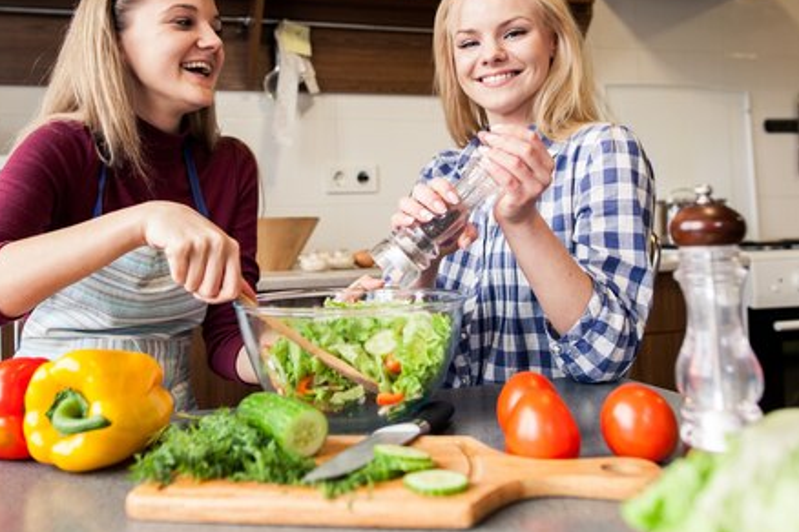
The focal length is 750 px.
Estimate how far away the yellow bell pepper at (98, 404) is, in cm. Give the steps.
Endpoints: (23, 409), (174, 409)
Physical span ≈ 14.8 cm
Span in the image = 174 − 23 = 151 px
Depth = focal length × physical span ÷ span in the image = 750 × 14.8 ÷ 151 = 73.5 cm
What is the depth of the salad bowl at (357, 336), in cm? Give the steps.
Endpoints: (236, 318), (461, 318)
Physical span ≈ 24.8 cm
Span in the image = 461 − 236 = 225 px
Depth = focal length × physical span ÷ span in the image = 750 × 24.8 ÷ 225 = 82.7 cm
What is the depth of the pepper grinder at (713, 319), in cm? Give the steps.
Endpoints: (701, 187), (724, 444)
Physical span ≈ 22.0 cm
Span in the image = √((724 − 701)² + (444 − 187)²) = 258 px
Depth = focal length × physical span ÷ span in the image = 750 × 22.0 ÷ 258 = 64.0 cm
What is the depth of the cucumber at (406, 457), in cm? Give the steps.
Endpoints: (374, 452), (434, 465)
Physical span ≈ 5.3 cm
Span in the image = √((434 − 374)² + (465 − 452)²) = 61 px
Depth = focal length × physical span ÷ span in the image = 750 × 5.3 ÷ 61 = 65.2 cm
